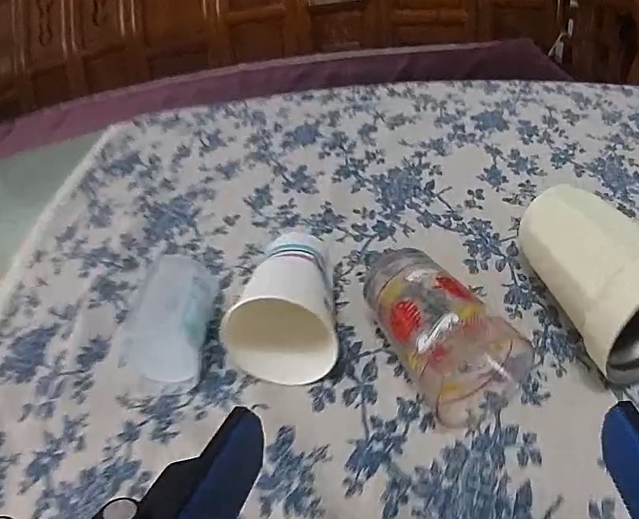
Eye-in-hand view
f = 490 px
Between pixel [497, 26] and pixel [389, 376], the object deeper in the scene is pixel [497, 26].
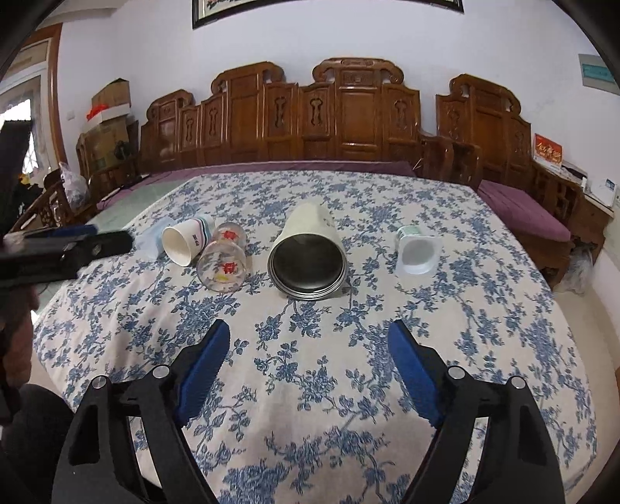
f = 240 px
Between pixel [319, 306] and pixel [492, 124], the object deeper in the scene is pixel [492, 124].
